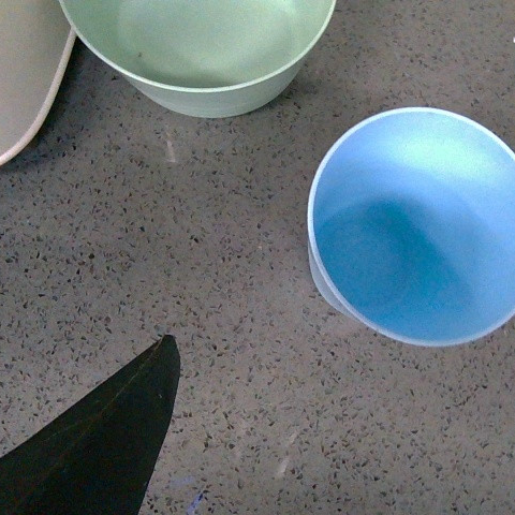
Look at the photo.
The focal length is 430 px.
Prompt: Should the TCP slide left or right to align with the green bowl seen at column 201, row 54?
(1) right
(2) left
Response: 2

Prompt: Along the direction of approach, how far does the green bowl seen at column 201, row 54 lie ahead of the tips?
(1) 9.5 in
(2) 13.6 in
(3) 19.3 in
(4) 6.7 in
Response: 4

Prompt: in the cam frame, jaws up or down toward the green bowl seen at column 201, row 54
(1) down
(2) up
Response: 2

